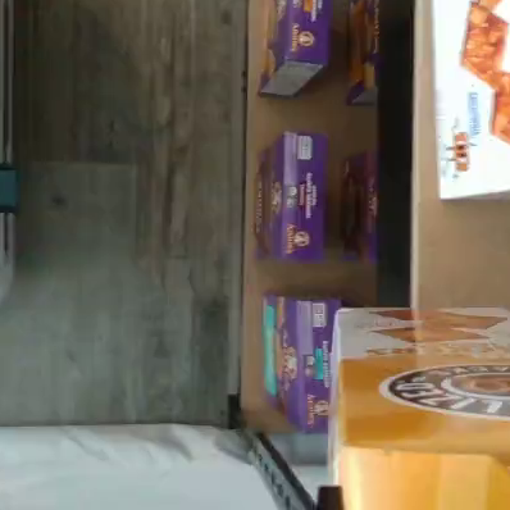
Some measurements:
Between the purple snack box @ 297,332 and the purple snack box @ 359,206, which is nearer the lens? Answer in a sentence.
The purple snack box @ 297,332 is closer.
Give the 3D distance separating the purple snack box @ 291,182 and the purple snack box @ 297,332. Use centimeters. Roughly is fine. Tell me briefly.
Straight line: 16 centimeters.
